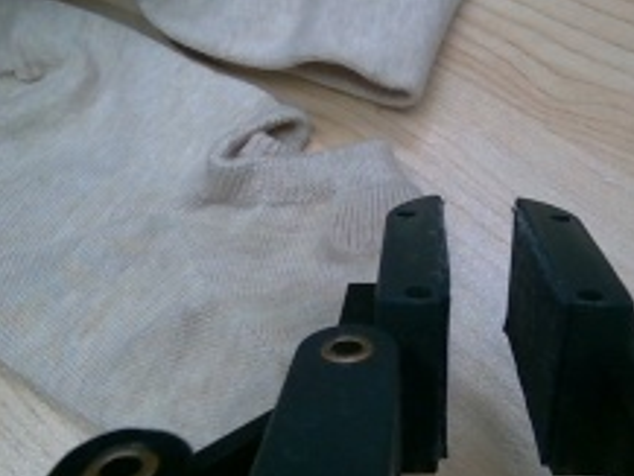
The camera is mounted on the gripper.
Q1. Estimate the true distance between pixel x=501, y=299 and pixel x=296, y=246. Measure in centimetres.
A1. 4.5 cm.

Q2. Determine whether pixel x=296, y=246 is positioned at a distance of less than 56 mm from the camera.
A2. No.

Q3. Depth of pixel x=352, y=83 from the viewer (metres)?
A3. 0.170 m.

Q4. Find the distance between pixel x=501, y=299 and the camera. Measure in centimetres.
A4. 13.1 cm.

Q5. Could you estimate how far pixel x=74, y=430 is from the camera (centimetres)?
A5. 13.4 cm.

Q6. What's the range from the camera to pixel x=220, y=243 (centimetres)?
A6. 14.1 cm.

